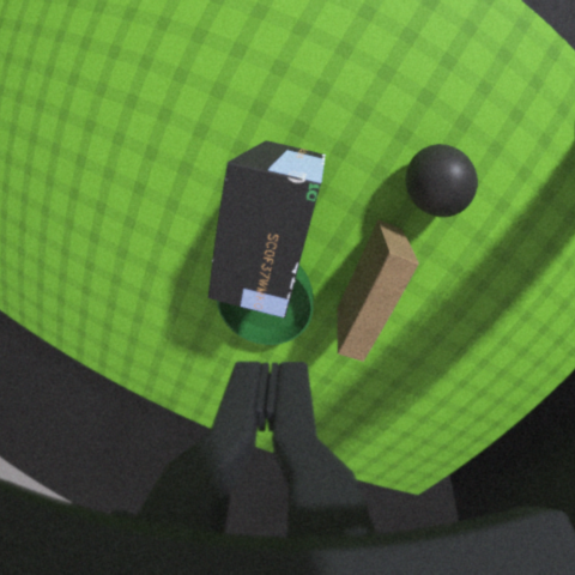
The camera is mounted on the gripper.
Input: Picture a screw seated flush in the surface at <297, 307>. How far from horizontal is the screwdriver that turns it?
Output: 90 deg
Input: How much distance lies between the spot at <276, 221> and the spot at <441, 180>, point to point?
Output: 114 mm
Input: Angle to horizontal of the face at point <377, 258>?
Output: 90 deg
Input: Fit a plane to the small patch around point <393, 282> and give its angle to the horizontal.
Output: 0 deg
